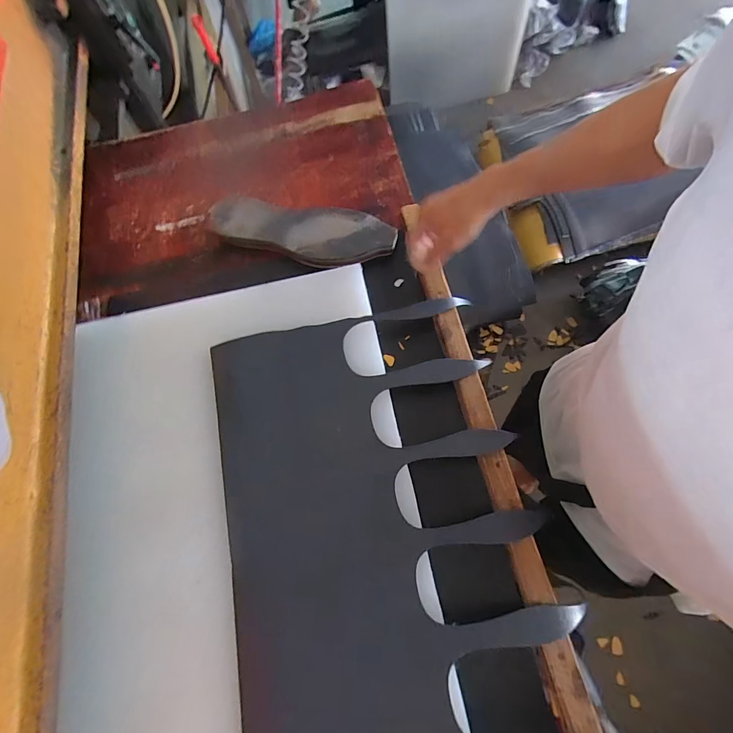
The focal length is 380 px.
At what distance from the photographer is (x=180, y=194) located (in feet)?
2.404

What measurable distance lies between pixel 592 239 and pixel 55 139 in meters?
1.602

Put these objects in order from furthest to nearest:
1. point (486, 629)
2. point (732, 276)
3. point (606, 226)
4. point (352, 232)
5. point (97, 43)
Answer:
point (606, 226), point (97, 43), point (352, 232), point (486, 629), point (732, 276)

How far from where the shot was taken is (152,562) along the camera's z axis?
1.563 feet

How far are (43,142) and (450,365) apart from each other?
2.496 ft

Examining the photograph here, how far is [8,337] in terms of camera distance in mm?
485

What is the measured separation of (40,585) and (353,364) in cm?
44.4

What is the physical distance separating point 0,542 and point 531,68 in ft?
8.537

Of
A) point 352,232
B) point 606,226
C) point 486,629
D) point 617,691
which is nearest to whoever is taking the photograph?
point 486,629

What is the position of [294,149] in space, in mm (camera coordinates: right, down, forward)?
(-142, -432, 755)

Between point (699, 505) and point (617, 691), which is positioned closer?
point (699, 505)

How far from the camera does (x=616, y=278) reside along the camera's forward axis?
1232 millimetres

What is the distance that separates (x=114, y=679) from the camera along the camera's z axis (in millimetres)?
419

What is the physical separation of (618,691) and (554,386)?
1142 mm

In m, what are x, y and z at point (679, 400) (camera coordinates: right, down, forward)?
(0.219, 0.024, 0.266)

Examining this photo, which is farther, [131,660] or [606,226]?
[606,226]

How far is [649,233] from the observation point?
1.426 m

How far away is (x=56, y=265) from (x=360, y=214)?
1.566ft

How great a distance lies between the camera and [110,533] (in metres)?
0.471

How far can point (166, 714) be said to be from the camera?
41.9 centimetres

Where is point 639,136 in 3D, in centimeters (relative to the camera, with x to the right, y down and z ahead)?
(26.8, -22.6, 37.3)

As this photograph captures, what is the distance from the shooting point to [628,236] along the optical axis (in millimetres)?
1434

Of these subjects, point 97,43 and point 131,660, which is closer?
point 131,660
